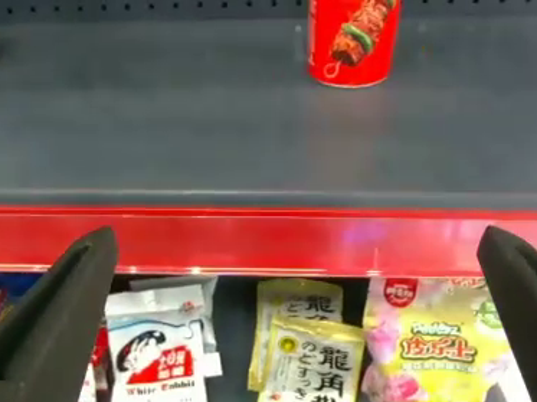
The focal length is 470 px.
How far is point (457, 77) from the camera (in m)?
0.380
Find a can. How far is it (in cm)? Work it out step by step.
Position in the image: (352, 23)
Endpoints: (310, 43), (393, 43)
Size in the image = 393 − 310 = 83 px
Real size ≈ 6.2 cm
Depth = focal length × real size / size in the image = 470 × 6.2 / 83 = 35.1 cm
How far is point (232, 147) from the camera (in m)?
0.311
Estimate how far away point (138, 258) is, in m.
0.278
